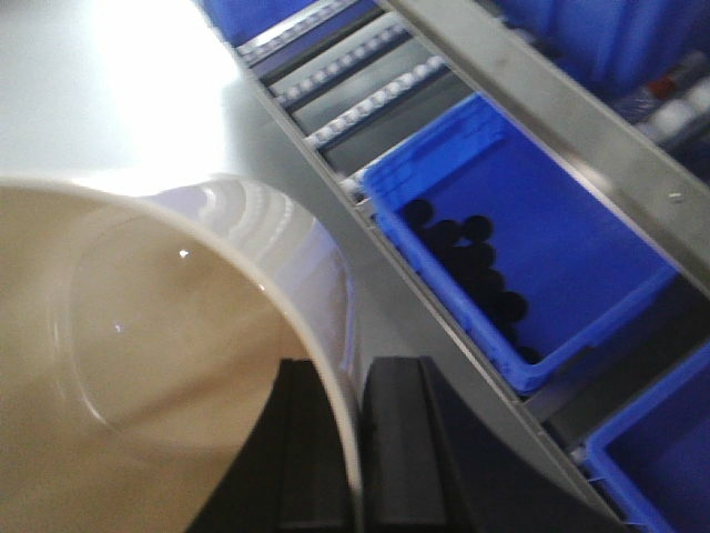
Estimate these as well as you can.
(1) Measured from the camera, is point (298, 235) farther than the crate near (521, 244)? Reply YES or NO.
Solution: NO.
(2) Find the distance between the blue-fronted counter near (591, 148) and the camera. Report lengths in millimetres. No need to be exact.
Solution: No blue-fronted counter in this image.
